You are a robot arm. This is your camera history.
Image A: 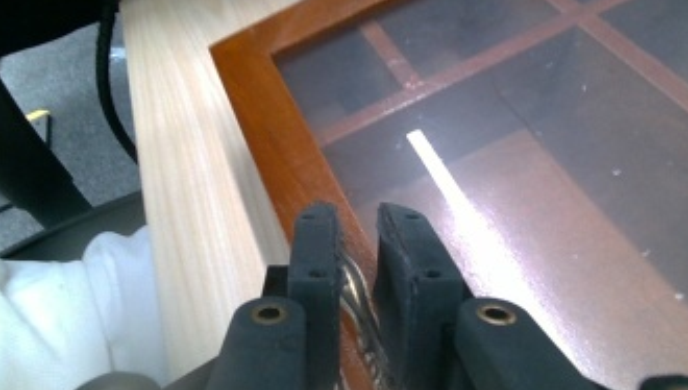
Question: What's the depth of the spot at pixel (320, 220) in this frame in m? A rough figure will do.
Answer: 0.1 metres.

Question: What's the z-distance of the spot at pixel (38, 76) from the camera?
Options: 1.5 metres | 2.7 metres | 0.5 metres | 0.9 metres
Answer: 1.5 metres

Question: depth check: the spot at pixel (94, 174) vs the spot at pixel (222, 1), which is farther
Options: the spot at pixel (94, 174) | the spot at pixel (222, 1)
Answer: the spot at pixel (94, 174)

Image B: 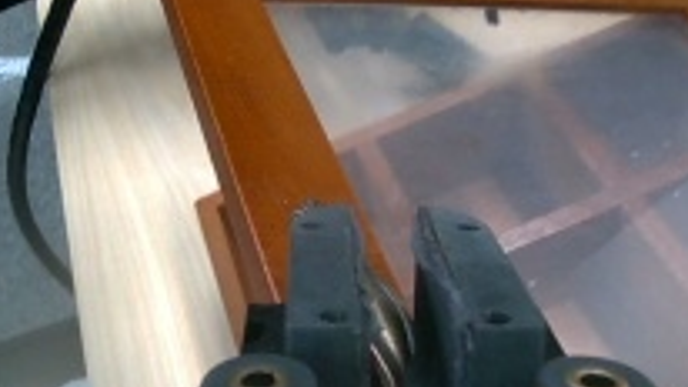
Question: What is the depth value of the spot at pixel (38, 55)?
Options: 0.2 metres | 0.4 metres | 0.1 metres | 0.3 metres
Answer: 0.4 metres

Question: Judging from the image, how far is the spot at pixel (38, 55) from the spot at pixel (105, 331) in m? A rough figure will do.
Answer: 0.2 metres.

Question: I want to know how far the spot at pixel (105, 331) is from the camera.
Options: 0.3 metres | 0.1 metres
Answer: 0.3 metres

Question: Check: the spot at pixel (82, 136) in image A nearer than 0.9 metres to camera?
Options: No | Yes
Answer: No

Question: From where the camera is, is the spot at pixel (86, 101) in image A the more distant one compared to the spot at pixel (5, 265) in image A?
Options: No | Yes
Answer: Yes

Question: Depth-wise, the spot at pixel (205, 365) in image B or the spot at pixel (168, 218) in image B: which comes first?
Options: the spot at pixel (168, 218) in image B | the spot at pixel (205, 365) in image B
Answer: the spot at pixel (205, 365) in image B

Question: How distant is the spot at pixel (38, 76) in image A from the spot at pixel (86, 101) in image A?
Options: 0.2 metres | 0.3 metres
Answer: 0.3 metres

